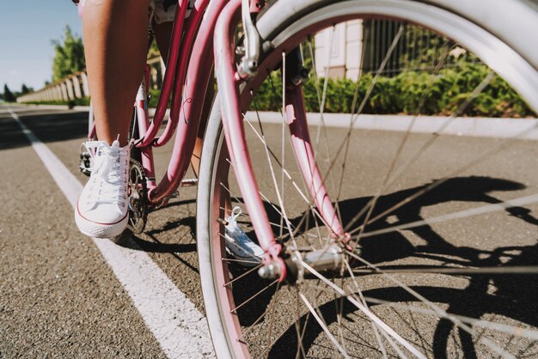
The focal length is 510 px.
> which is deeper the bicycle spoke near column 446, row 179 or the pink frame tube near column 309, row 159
the pink frame tube
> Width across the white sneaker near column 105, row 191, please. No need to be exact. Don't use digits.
nine centimetres
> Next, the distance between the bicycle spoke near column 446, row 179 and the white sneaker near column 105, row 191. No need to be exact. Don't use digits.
sixty-three centimetres
